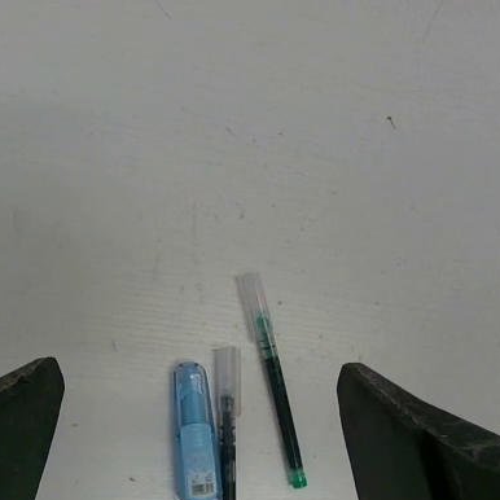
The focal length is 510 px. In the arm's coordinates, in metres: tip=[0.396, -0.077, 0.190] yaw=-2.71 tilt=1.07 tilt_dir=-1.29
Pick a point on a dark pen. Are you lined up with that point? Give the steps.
Dark pen: at (227, 356)
Spot straight below the gripper: (137, 386)
Error right in the image ≈ 0.056 m
Error up in the image ≈ 0.019 m
Image right, in the arm's axes = (cos(yaw), sin(yaw)) = (cos(-2.71), sin(-2.71)) = (-0.908, -0.418)
Image up, in the arm's axes = (-sin(yaw), cos(yaw)) = (0.418, -0.908)
Move = error right × image right + error up × image up = 0.056 × (-0.908, -0.418) + 0.019 × (0.418, -0.908) = (-0.043, -0.041) m
Target = tip + move = (0.396, -0.077) + (-0.043, -0.041) = (0.353, -0.118) m
Length of the move = √((-0.043)² + (-0.041)²) = 0.059 m
Lined up (within 0.02 m)? 0.059 ≥ 0.02, so no
